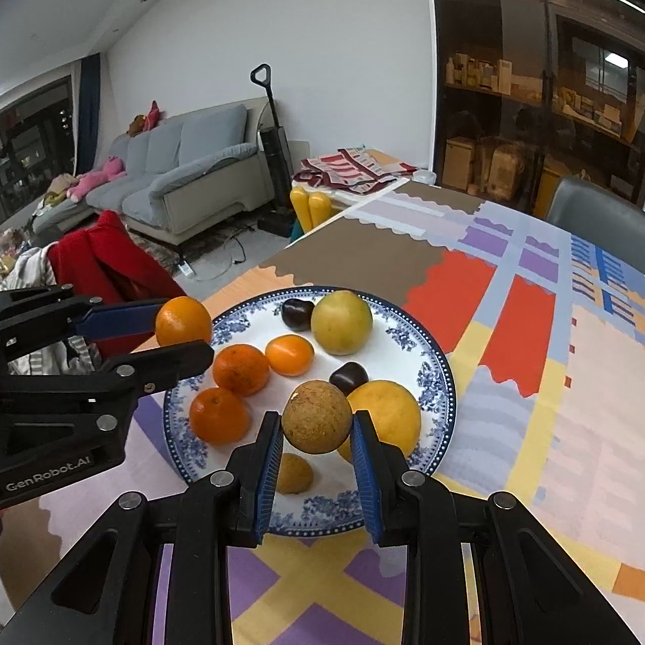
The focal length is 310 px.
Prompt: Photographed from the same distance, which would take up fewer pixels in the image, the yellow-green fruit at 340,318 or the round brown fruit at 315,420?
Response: The round brown fruit.

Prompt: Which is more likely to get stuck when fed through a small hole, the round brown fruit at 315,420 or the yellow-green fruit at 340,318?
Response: The yellow-green fruit.

